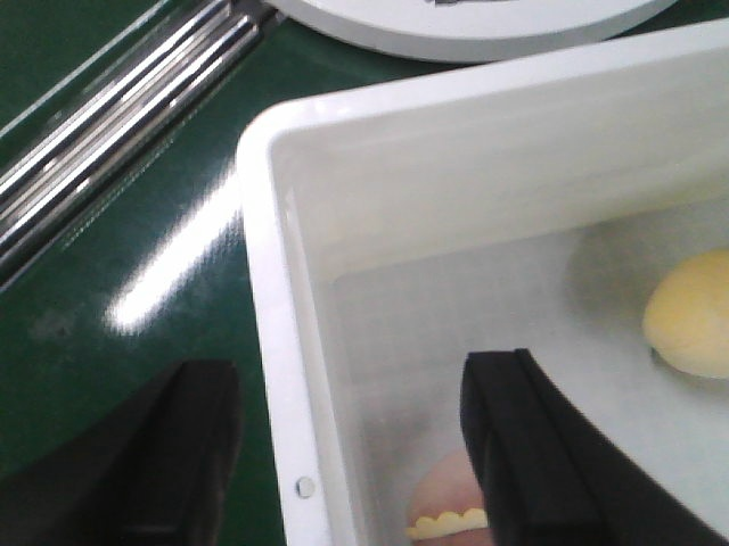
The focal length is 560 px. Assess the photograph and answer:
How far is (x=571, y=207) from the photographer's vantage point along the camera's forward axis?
1.216ft

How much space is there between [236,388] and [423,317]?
30.9 centimetres

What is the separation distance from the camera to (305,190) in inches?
9.78

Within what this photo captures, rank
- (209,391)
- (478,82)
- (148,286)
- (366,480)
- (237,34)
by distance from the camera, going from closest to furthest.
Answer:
(209,391) < (478,82) < (366,480) < (148,286) < (237,34)

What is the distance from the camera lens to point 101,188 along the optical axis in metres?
0.47

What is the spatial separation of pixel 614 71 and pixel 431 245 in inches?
7.71

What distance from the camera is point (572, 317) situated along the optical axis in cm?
39.9

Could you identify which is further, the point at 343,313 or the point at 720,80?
the point at 343,313

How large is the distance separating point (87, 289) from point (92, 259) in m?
0.03

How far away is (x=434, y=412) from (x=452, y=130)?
8.86 inches

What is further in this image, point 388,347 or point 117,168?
point 117,168

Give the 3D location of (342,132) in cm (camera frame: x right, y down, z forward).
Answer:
(-0.2, -4.4, 21.7)

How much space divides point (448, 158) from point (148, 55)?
34.7 centimetres

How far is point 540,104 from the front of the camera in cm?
22.4

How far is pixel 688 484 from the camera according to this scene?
1.187 feet

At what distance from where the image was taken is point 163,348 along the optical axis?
16.61 inches

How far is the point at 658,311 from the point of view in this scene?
36.6cm

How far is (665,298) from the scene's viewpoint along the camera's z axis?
1.197 feet

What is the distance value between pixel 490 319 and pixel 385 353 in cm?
7.9

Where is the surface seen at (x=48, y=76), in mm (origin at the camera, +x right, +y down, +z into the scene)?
(-271, -156, 516)

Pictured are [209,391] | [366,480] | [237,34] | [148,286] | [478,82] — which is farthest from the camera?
[237,34]

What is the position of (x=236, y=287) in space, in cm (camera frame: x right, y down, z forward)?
(-8.5, 3.1, 43.4)
